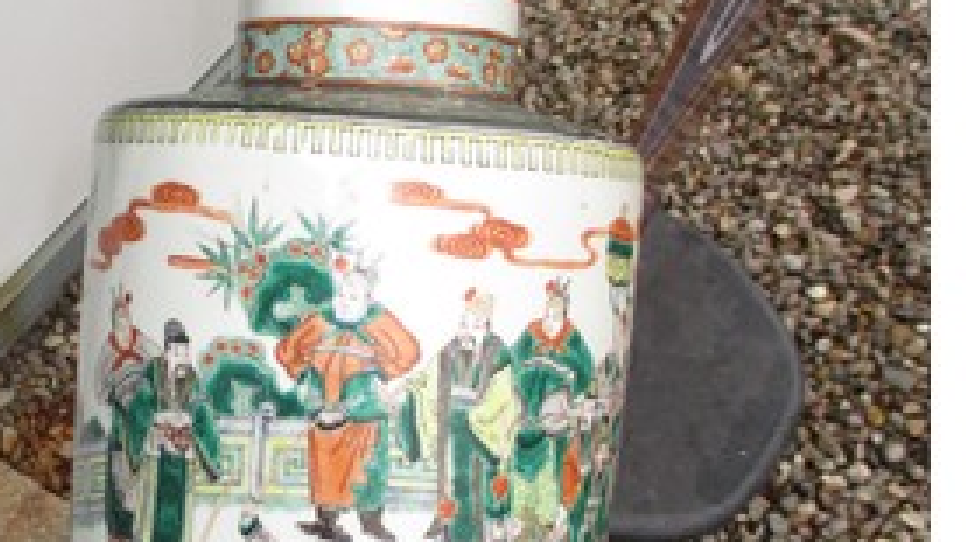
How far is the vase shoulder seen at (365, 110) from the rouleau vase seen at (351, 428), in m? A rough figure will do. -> ~0.10 m
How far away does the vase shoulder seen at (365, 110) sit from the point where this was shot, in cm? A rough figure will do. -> ~56 cm
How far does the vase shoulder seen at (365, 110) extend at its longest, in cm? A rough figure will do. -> ~16 cm
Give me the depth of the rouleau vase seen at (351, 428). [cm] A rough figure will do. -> ~55 cm
